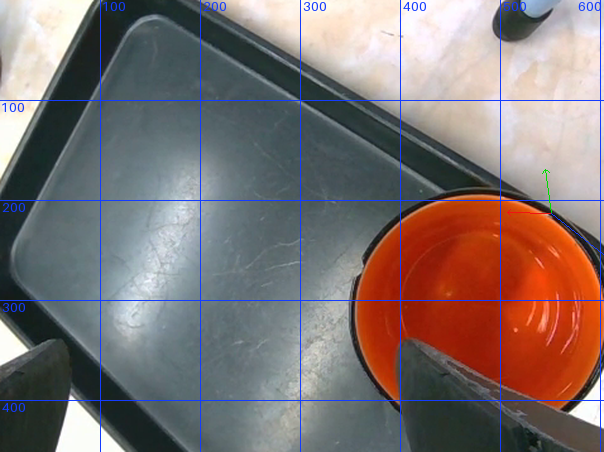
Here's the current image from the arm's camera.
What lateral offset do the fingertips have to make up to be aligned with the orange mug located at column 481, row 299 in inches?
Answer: right: 4.6 inches
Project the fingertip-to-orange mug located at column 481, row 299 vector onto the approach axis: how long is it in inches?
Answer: 3.2 inches
